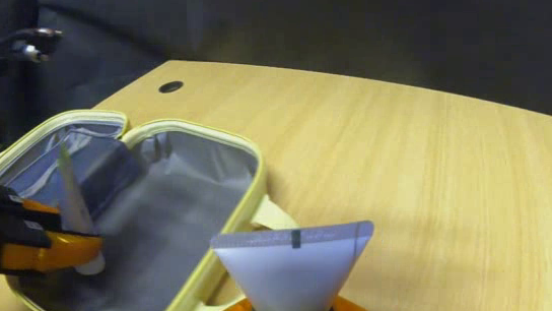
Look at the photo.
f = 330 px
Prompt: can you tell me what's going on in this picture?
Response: an open case with yellow trim sits on a light wooden table, with a whitish tube at the bottom and another held by a black and orange gripper on the left.

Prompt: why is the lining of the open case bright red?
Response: the lining isn't red, it's grey.

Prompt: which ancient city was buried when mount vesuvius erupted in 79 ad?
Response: pompeii

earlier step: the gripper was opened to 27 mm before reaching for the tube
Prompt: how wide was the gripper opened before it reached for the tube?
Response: it was opened to 27 mm.

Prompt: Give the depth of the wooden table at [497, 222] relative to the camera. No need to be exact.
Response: about 0.30 metres

